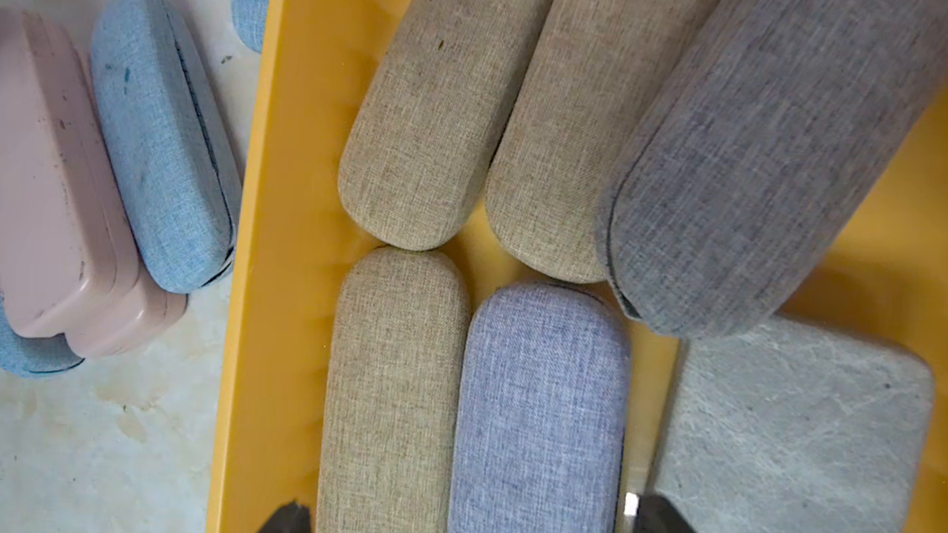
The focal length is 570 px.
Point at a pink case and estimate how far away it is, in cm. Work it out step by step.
Pixel: (57, 229)
Edge pixels: (0, 9), (83, 326)
Apparent size = √((83 - 0)² + (326 - 9)²) = 328 px
Physical size ≈ 17.1 cm
Depth = focal length · physical size / apparent size = 570 · 17.1 / 328 = 29.7 cm
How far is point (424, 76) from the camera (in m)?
0.224
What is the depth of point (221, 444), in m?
0.220
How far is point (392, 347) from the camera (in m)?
0.231
